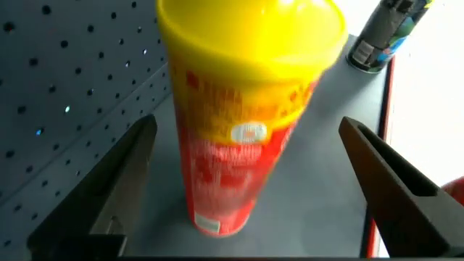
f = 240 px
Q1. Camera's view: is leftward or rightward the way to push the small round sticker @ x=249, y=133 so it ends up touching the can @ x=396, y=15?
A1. rightward

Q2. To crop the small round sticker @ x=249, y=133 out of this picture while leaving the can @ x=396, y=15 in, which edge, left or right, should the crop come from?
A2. left

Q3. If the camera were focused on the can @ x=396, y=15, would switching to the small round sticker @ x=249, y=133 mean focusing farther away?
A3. no

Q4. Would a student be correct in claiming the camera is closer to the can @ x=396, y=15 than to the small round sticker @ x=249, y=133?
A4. no

